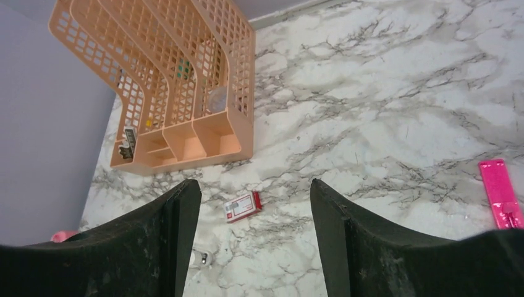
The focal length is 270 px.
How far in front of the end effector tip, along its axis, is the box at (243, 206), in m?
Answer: 0.152 meters
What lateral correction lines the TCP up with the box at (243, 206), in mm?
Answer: Left by 31 millimeters
